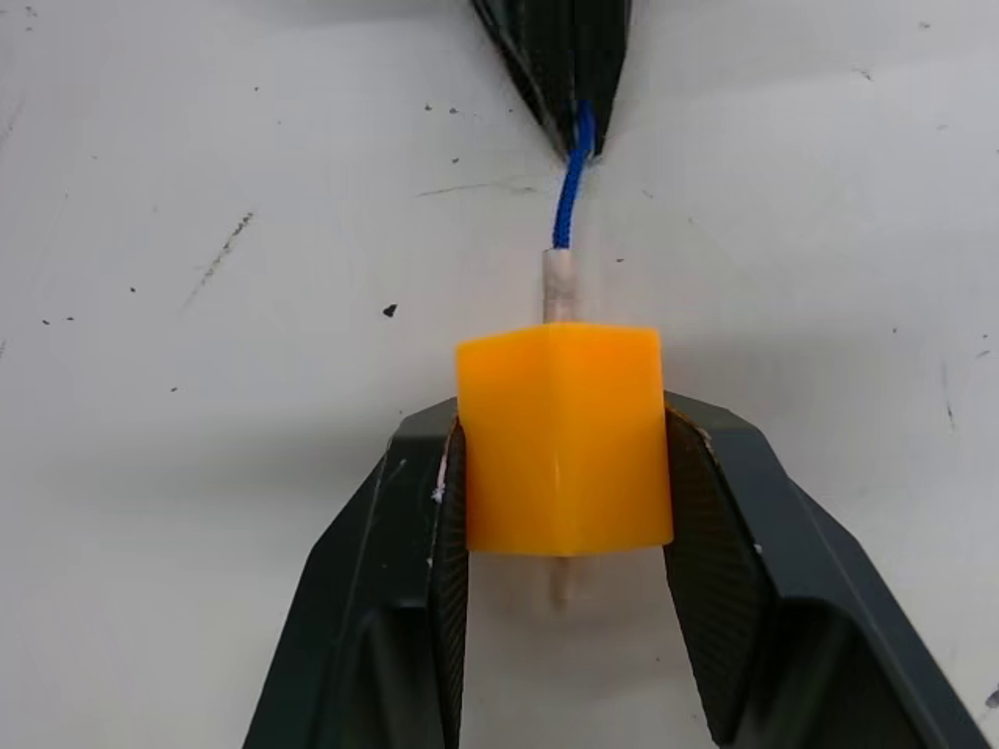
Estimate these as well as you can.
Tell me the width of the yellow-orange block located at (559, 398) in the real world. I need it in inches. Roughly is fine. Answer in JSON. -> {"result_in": 1}
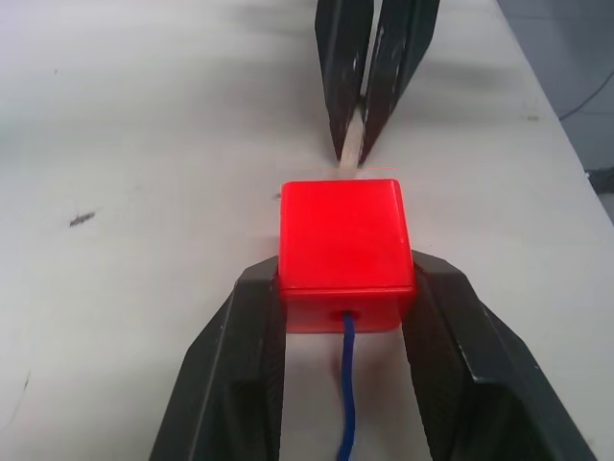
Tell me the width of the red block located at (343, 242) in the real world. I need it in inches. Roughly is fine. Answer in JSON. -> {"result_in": 1}
